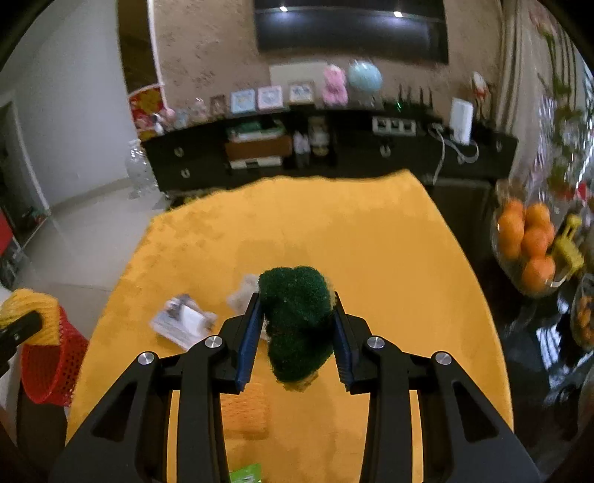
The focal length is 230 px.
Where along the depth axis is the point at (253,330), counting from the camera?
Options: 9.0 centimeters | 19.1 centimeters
9.0 centimeters
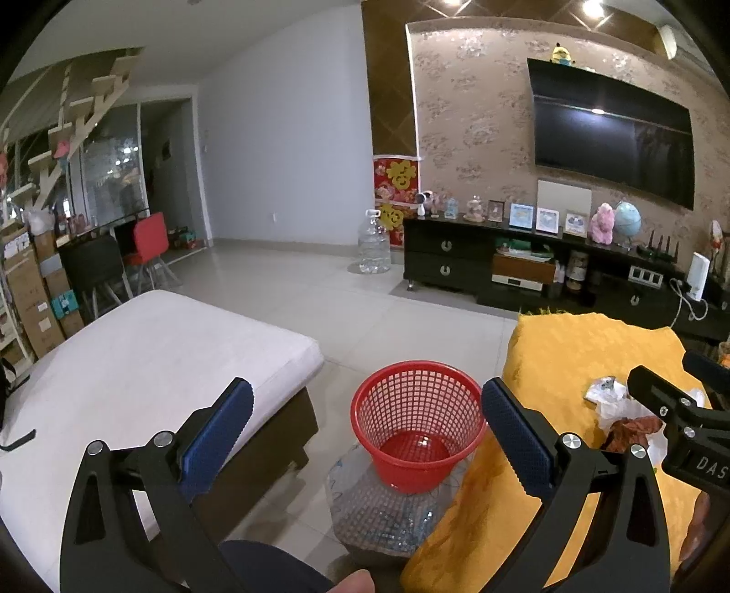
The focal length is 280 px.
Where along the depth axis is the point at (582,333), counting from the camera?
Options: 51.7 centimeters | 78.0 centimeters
51.7 centimeters
